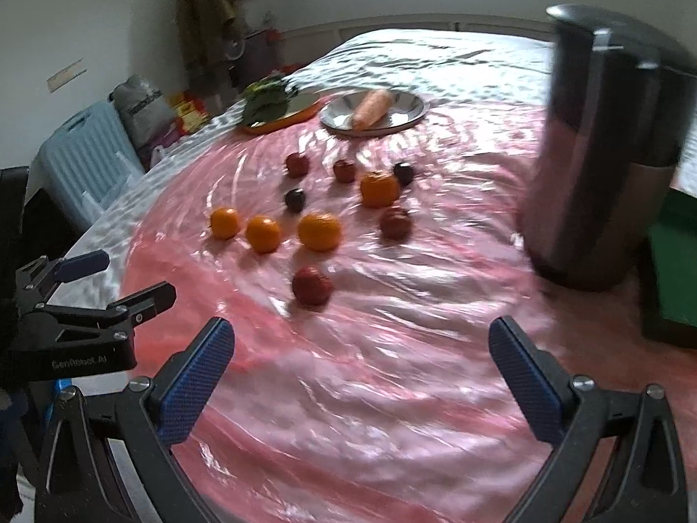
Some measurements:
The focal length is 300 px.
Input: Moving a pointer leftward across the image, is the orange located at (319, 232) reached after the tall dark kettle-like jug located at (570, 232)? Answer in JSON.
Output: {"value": "yes"}
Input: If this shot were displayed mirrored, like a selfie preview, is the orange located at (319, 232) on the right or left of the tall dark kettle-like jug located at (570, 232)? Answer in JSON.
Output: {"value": "right"}
